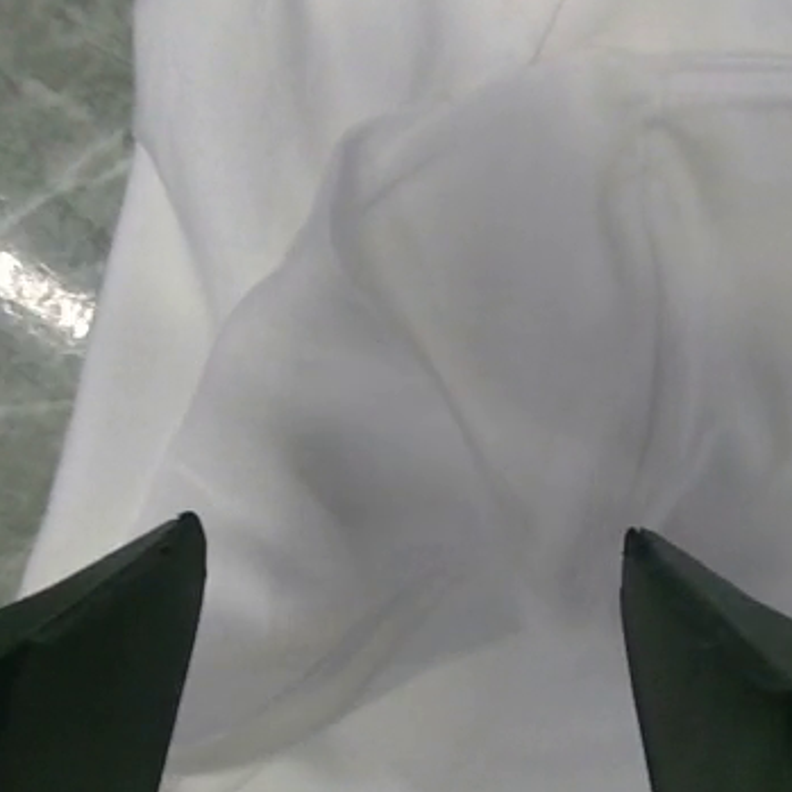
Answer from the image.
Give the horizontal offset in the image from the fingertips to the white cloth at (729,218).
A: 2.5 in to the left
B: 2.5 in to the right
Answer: B: 2.5 in to the right
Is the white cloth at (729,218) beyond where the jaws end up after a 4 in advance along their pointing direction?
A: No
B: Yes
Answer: A: No
